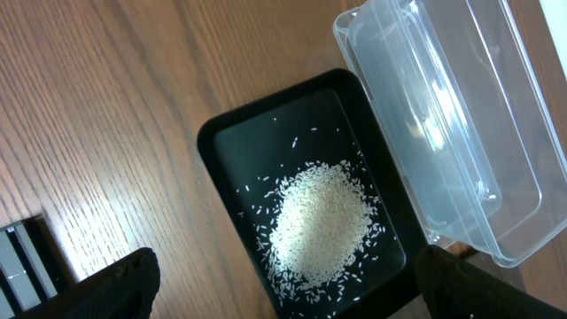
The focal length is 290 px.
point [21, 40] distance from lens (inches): 10.2
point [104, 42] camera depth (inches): 10.9
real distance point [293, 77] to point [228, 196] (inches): 6.0
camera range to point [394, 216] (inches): 13.8
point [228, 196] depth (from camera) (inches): 12.0
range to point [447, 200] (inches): 12.4
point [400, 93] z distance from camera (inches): 12.0
